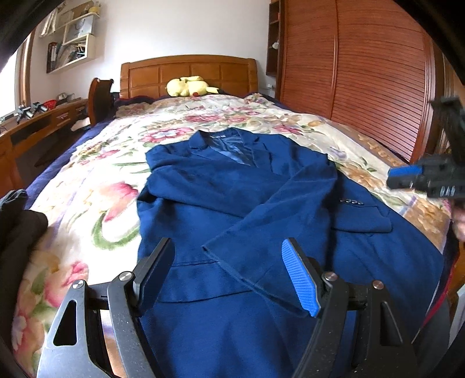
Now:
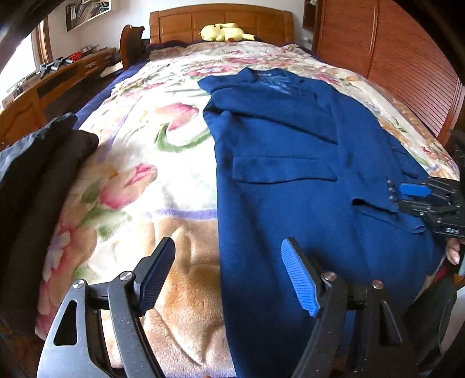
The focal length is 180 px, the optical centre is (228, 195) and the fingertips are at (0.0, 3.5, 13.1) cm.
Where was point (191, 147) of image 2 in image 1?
[122, 245]
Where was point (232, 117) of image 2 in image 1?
[164, 208]
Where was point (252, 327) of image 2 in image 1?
out of view
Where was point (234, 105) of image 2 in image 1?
[167, 191]
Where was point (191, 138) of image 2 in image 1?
[123, 233]
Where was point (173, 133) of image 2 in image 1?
[108, 225]
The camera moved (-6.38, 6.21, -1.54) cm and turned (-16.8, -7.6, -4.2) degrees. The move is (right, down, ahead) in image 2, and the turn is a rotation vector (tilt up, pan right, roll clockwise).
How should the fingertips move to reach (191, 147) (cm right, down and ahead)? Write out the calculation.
Match in image 1: (122, 245)
Lens distortion: too large to triangulate
Depth ≈ 24.3 cm
Right of the camera ≈ -5.1 cm
Down from the camera ≈ -6.7 cm
Offset = (right, down, depth) - fingertips = (-5.1, -6.7, 24.3) - (0.0, 3.5, 13.1) = (-5.1, -10.2, 11.2) cm
Would closing now pinch that exact spot? no
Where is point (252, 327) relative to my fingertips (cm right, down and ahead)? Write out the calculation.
Match in image 1: out of view, so can't triangulate
Depth ≈ 8.8 cm
Right of the camera ≈ 1.5 cm
Down from the camera ≈ 8.1 cm
Offset = (right, down, depth) - fingertips = (1.5, 8.1, 8.8) - (0.0, 3.5, 13.1) = (1.5, 4.6, -4.3) cm
Would closing now pinch that exact spot? no
